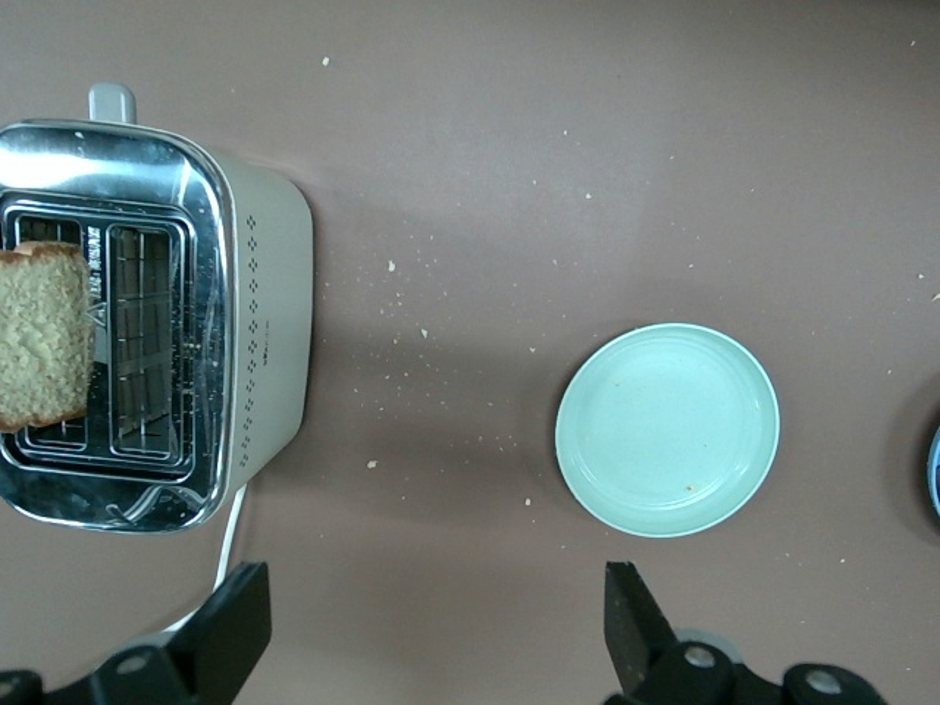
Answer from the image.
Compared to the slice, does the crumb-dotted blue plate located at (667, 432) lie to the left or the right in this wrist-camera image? Right.
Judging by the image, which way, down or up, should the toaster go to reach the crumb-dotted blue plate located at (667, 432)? Down.
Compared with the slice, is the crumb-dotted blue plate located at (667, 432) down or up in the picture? Down.
